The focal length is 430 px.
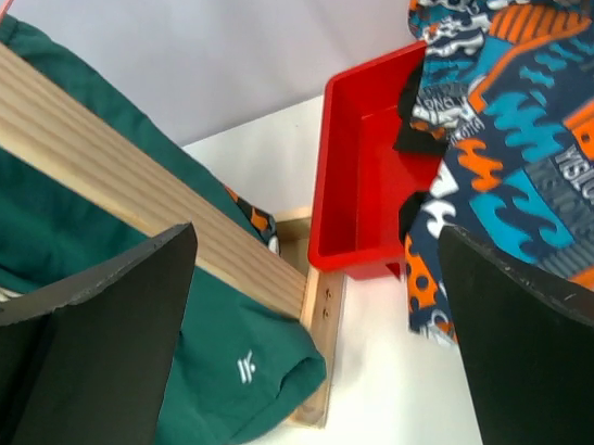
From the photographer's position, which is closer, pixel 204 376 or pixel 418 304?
pixel 418 304

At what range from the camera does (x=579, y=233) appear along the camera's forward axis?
0.911ft

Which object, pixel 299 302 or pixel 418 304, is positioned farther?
pixel 299 302

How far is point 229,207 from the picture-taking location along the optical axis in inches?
18.62

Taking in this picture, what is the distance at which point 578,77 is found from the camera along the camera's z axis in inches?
12.93

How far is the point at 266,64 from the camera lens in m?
0.653

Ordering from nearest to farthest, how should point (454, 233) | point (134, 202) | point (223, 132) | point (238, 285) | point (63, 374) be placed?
point (63, 374)
point (454, 233)
point (134, 202)
point (238, 285)
point (223, 132)

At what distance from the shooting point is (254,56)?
645 mm

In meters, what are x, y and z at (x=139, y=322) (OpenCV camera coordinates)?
(-0.039, 0.025, 0.103)

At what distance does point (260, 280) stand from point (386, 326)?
0.481 ft

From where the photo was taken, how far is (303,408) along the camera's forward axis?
38.8 cm

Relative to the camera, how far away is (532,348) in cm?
8.4

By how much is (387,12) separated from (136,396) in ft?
1.922

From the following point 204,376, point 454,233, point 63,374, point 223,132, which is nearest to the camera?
point 63,374

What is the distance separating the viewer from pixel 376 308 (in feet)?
1.469

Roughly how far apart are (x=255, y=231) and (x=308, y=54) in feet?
1.043

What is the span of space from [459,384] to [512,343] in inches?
12.14

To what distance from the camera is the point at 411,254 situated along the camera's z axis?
1.166 ft

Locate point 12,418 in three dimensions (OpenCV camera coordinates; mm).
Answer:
(-45, 31, 66)

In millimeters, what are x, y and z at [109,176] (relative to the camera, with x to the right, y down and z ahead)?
(-121, -30, 271)

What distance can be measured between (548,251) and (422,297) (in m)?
0.102

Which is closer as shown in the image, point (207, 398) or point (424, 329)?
point (424, 329)

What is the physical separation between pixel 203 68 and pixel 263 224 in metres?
0.336
